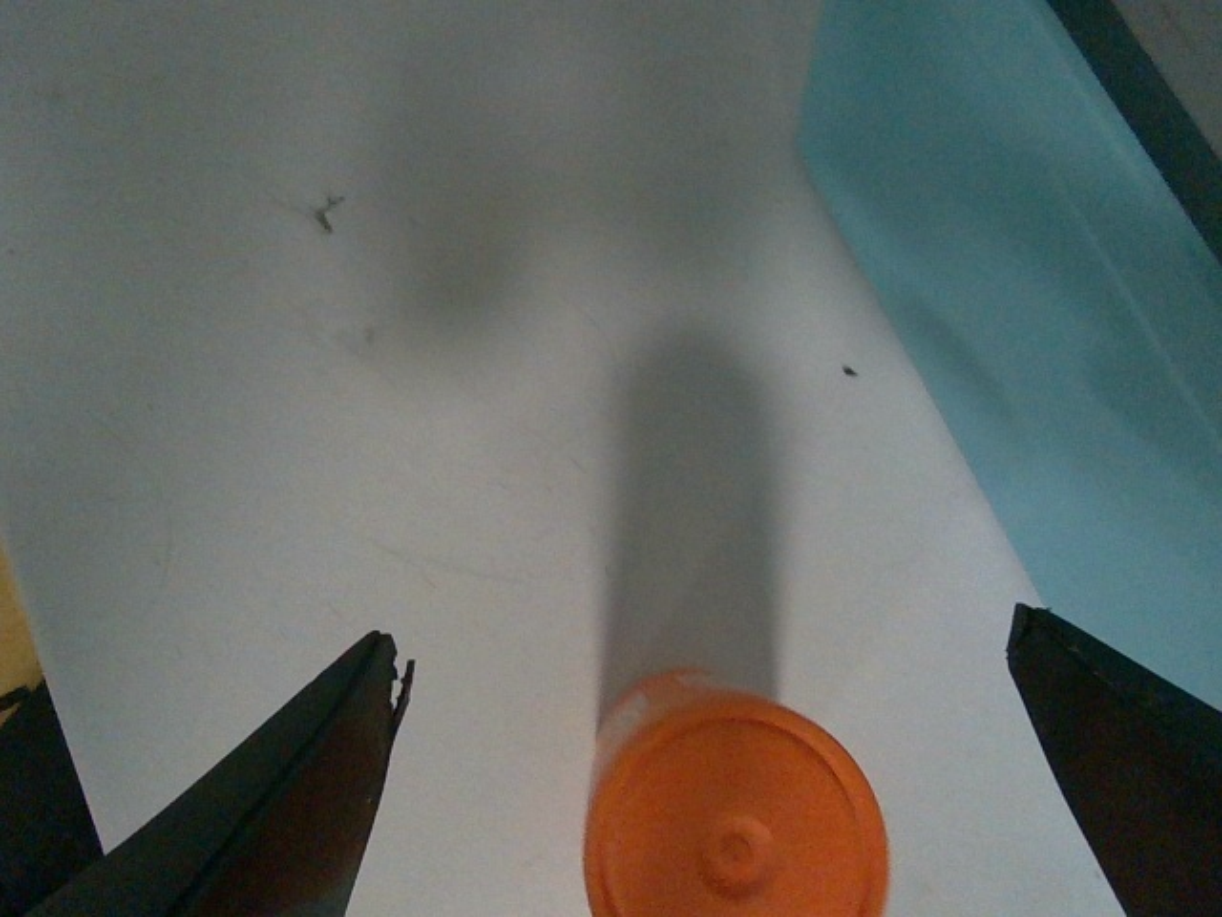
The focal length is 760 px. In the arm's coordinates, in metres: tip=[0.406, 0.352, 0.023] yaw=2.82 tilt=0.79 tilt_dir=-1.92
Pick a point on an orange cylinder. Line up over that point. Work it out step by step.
Orange cylinder: at (732, 810)
Spot straight below the gripper: (632, 653)
Error right in the image ≈ 0.010 m
Error up in the image ≈ -0.023 m
Image right, in the arm's axes = (cos(yaw), sin(yaw)) = (cos(2.82), sin(2.82)) = (-0.949, 0.316)
Image up, in the arm's axes = (-sin(yaw), cos(yaw)) = (-0.316, -0.949)
Move = error right × image right + error up × image up = 0.010 × (-0.949, 0.316) + (-0.023) × (-0.316, -0.949) = (-0.002, 0.025) m
Goal = tip + move = (0.406, 0.352) + (-0.002, 0.025) = (0.404, 0.377) m
Distance to move = √((-0.002)² + 0.025²) = 0.025 m
Lined up already (within 0.02 m)? 0.025 ≥ 0.02, so no
